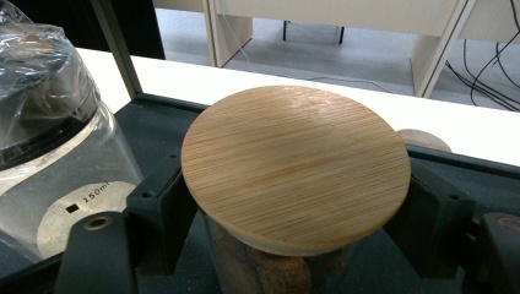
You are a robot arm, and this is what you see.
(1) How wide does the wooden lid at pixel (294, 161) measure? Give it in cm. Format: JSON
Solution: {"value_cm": 5.5}
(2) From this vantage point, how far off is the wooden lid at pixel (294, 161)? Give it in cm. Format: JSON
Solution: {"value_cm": 6.5}
